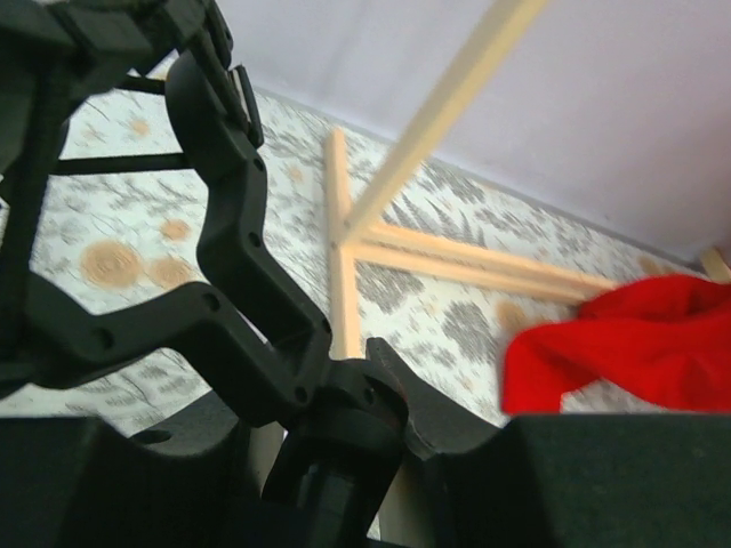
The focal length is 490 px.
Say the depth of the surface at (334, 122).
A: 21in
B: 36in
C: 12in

A

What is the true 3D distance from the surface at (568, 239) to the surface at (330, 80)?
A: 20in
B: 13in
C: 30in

B

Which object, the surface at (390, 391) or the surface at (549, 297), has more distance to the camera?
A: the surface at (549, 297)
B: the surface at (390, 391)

A

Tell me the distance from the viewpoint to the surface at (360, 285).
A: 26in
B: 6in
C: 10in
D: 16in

D

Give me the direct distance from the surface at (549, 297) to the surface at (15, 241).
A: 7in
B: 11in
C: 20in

C

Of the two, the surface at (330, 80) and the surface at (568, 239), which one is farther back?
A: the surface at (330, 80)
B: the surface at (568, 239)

B

